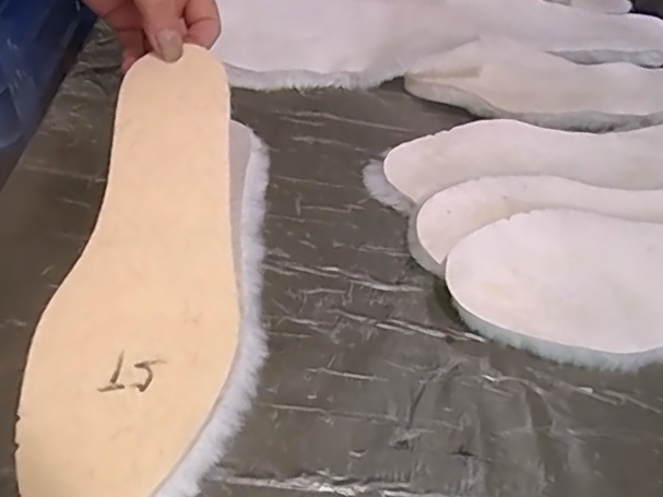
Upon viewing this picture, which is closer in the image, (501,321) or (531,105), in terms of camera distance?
(501,321)

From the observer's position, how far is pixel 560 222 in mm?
385

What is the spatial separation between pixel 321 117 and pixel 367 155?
0.051m

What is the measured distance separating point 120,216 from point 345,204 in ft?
0.500

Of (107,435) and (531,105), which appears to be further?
(531,105)

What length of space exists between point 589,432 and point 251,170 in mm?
247

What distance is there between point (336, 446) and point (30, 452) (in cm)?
14.1

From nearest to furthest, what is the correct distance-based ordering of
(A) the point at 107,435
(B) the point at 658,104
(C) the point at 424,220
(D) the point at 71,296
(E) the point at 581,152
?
(A) the point at 107,435
(D) the point at 71,296
(C) the point at 424,220
(E) the point at 581,152
(B) the point at 658,104

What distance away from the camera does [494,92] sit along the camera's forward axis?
19.31 inches

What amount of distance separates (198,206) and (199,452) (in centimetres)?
13.3

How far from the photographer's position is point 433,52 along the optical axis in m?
0.487

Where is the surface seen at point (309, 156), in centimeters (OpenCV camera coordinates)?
(-1.6, -6.6, 43.6)

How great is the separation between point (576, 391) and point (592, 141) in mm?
210

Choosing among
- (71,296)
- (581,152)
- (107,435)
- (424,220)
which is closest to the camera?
(107,435)

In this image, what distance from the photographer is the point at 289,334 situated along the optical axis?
34.0 centimetres

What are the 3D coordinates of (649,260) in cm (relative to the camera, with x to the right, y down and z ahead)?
(19.6, 0.8, 38.4)

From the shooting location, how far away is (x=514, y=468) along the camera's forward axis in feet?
1.009

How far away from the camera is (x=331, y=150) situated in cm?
44.5

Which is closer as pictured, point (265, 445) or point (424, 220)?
point (265, 445)

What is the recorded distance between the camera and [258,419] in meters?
0.306

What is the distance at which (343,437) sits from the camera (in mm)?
306

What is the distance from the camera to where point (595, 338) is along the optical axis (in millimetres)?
346

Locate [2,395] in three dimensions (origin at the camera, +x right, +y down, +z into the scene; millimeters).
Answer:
(-162, 73, 291)
